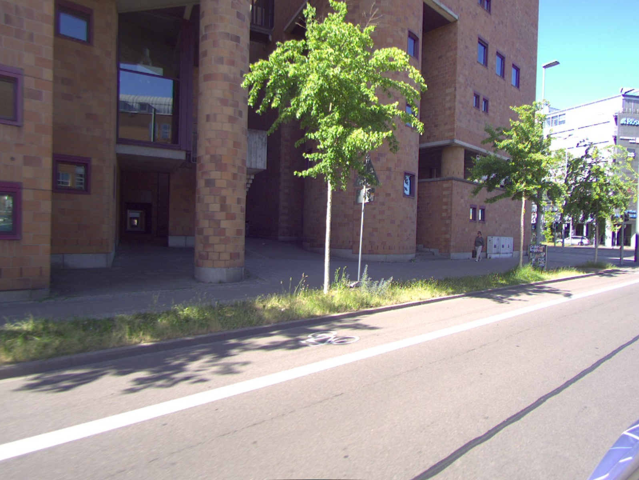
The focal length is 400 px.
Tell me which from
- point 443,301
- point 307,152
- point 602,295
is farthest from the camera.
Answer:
point 602,295

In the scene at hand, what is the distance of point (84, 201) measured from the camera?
11037mm

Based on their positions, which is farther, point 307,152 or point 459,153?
point 459,153

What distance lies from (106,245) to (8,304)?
461cm

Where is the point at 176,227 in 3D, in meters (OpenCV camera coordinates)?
(-6.40, -0.57, 17.69)

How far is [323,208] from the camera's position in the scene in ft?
63.0

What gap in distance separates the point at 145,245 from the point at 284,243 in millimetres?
7576

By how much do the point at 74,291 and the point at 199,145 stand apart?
4.40 metres

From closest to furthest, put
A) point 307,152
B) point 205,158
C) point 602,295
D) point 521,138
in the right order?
point 307,152 → point 205,158 → point 602,295 → point 521,138

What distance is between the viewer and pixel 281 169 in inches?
952

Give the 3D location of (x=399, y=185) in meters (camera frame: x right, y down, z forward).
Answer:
(3.83, -2.48, 18.87)

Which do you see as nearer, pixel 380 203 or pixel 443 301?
pixel 443 301

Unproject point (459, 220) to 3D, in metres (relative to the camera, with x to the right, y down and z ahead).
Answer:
(7.99, -1.08, 22.66)

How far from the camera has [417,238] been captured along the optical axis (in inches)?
944

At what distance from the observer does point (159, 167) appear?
53.3 feet

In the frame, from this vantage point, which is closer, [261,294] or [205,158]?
[261,294]

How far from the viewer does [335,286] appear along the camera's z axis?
899 centimetres

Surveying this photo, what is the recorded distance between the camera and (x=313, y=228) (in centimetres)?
1977

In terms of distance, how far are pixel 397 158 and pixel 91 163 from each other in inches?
504

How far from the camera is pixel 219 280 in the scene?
10.1 metres

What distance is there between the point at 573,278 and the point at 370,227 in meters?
8.34

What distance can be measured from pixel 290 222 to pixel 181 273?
1392cm

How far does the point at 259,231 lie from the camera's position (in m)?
27.9
